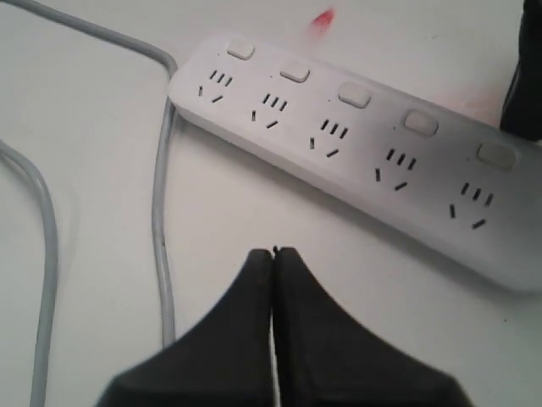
Would pixel 456,81 be farther from the viewpoint than pixel 473,378?
(a) Yes
(b) No
a
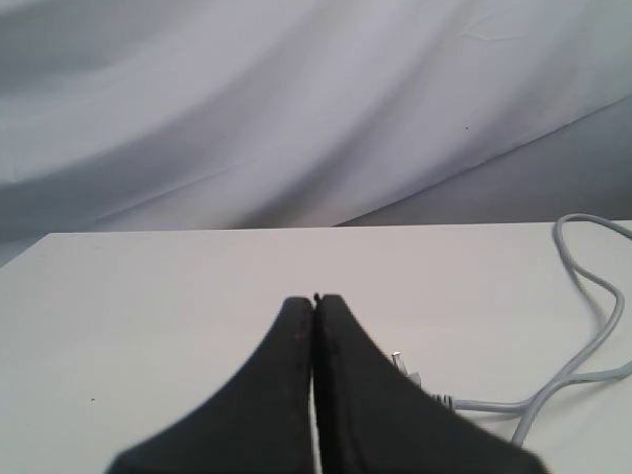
Would pixel 145,72 be farther from the viewpoint than pixel 356,370?
(a) Yes
(b) No
a
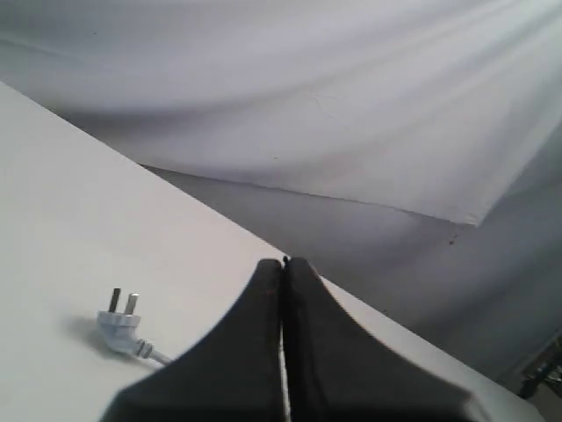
Would pixel 264,156 be farther from the viewpoint than pixel 13,115?
(a) Yes
(b) No
a
